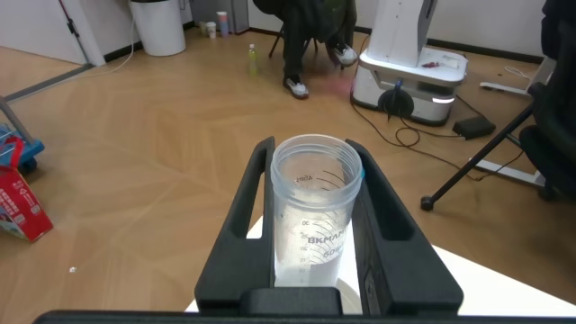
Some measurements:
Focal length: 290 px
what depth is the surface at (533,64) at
Roughly 7.9 feet.
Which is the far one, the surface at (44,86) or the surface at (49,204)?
It's the surface at (44,86).
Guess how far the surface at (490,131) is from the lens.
Approximately 5.3 feet.
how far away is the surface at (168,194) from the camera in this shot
Maybe 4.2 feet.
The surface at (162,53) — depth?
That's 7.9 feet.
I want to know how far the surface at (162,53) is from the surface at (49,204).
Somewhere around 5.3 feet.
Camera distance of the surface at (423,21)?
Approximately 4.7 feet.
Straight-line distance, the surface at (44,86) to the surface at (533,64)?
The distance is about 12.4 feet.
